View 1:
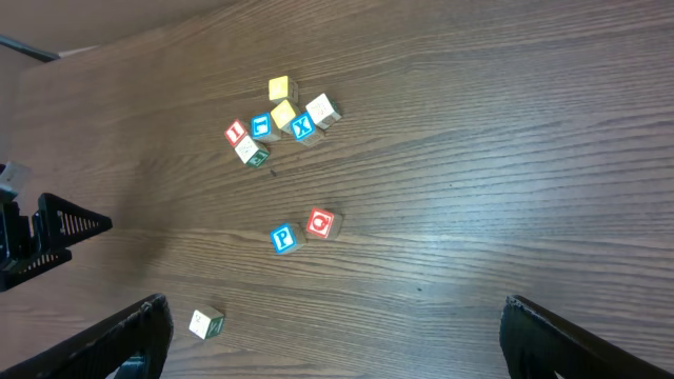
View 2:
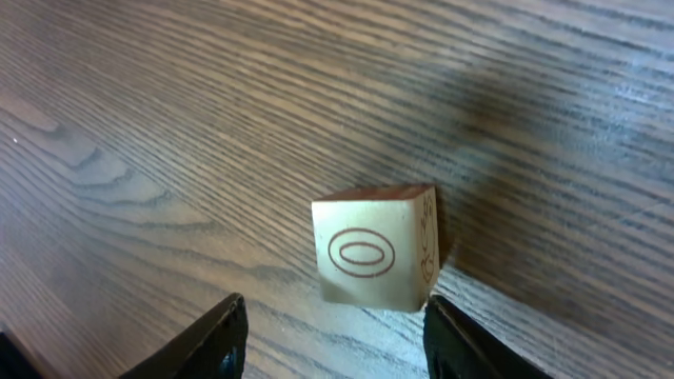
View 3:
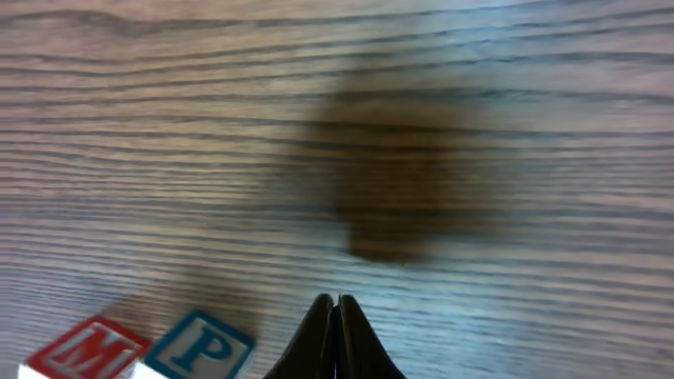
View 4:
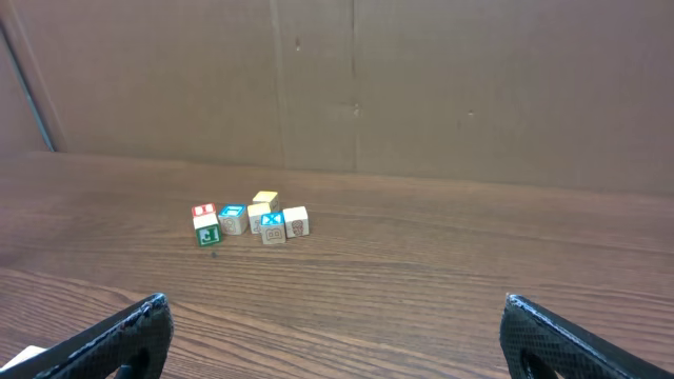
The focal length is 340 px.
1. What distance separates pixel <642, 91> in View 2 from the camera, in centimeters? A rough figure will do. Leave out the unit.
9
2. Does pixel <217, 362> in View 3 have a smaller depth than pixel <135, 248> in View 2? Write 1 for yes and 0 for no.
1
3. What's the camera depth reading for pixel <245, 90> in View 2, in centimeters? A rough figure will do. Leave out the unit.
14
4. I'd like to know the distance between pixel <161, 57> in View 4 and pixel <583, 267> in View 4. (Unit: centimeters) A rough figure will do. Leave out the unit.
78
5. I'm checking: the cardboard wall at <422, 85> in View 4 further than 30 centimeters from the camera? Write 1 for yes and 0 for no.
1
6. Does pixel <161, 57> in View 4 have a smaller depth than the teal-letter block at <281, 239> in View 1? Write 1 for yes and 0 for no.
0
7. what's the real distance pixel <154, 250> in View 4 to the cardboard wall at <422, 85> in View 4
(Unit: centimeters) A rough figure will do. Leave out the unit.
47
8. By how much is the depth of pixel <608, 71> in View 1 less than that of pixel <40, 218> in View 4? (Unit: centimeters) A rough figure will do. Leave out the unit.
21
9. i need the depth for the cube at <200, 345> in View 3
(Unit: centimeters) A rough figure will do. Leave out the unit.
12
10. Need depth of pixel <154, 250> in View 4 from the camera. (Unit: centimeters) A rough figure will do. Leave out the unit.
45
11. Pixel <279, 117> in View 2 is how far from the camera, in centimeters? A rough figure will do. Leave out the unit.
13
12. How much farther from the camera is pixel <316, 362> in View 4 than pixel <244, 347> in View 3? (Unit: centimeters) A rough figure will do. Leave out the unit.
16
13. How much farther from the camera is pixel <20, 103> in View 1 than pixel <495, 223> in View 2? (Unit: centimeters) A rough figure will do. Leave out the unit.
70
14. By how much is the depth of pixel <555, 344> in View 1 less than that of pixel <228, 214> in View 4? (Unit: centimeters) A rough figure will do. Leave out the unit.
40
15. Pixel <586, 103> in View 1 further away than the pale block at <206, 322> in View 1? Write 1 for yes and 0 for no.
0
